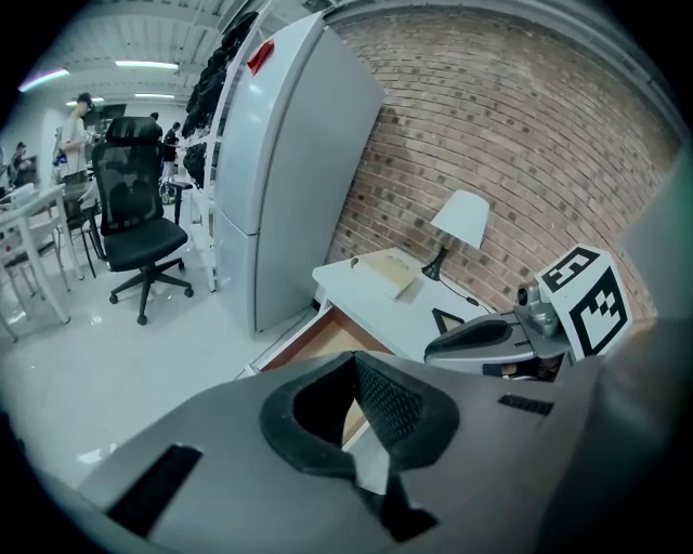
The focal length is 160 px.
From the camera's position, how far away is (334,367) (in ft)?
0.275

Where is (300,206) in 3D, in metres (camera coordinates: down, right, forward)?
(-0.305, -0.215, 0.673)

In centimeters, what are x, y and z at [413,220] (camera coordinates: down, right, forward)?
(-28.1, 32.5, 78.0)

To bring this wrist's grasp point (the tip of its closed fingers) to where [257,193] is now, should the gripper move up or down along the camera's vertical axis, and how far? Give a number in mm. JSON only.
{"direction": "up", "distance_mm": 336}

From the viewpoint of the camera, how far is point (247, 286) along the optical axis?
26.47 inches

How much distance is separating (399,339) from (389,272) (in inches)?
7.34

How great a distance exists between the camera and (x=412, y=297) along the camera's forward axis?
0.453 m

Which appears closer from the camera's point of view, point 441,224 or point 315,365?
point 315,365

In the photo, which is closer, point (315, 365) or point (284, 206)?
point (315, 365)

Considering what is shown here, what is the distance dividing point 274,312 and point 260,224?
0.575m

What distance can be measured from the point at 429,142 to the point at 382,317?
855 mm

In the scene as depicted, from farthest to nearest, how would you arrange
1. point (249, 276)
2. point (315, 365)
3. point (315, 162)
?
1. point (249, 276)
2. point (315, 162)
3. point (315, 365)

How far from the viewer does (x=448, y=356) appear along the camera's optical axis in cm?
13.2

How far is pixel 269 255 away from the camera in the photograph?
2.254 ft

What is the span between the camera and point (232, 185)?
0.547m

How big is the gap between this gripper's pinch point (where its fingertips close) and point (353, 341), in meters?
0.453

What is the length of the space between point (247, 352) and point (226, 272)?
470 millimetres

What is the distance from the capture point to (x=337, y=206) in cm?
87.4

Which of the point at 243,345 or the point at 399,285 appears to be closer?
the point at 399,285

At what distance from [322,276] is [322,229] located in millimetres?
567

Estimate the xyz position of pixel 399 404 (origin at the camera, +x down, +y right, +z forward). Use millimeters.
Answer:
(61, 23, 64)

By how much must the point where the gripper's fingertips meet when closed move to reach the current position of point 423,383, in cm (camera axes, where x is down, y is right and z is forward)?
(-0.3, 2.6, -4.6)

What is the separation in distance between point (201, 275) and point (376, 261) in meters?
1.423

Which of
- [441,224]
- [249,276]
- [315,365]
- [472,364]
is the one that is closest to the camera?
[315,365]

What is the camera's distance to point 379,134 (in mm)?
737

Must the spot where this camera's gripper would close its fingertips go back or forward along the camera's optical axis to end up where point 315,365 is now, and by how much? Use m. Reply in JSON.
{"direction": "back", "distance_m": 0.024}

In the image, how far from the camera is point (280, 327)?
1018mm
